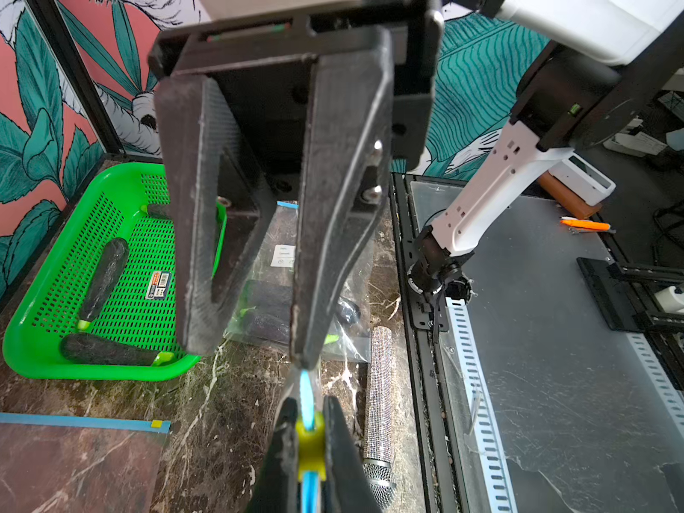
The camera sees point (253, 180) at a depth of 11.6 cm.
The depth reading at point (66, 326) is 42.0 cm.
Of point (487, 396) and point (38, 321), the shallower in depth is point (38, 321).
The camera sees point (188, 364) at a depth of 37.2 cm.
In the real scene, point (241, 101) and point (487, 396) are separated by 58.1 cm, point to point.
